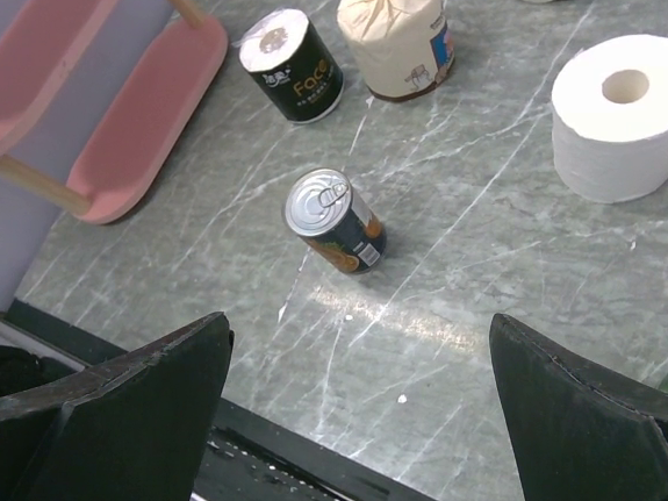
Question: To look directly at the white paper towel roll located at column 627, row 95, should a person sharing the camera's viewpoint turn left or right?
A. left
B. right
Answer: B.

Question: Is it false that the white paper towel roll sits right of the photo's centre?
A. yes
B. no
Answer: B.

